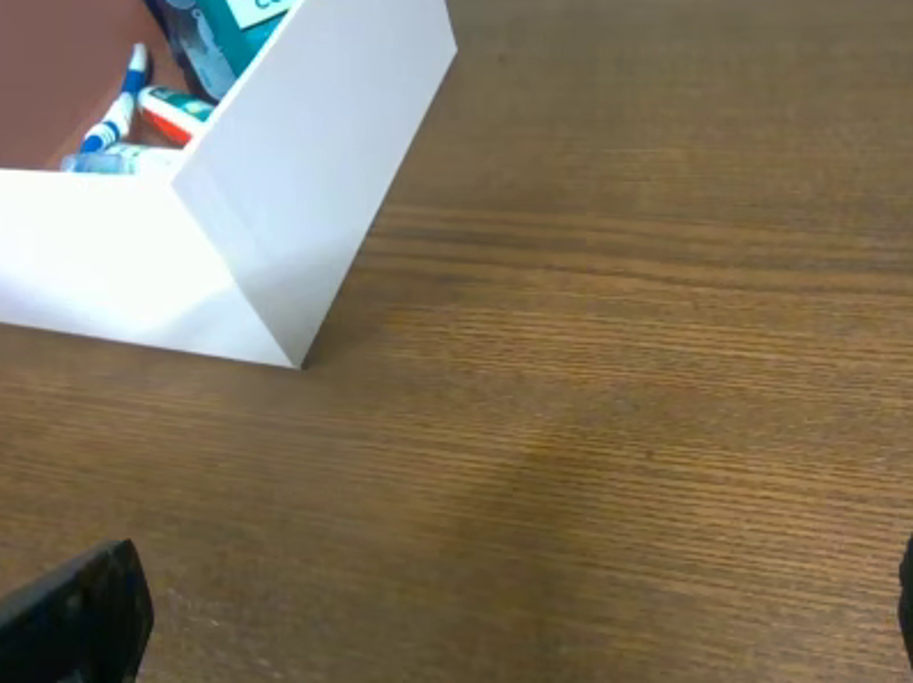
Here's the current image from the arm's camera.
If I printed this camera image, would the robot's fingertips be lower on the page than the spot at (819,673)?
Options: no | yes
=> no
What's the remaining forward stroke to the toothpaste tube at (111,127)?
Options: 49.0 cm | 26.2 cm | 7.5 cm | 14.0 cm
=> 26.2 cm
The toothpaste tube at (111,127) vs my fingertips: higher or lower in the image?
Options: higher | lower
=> higher
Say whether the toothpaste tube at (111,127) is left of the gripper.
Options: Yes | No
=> Yes
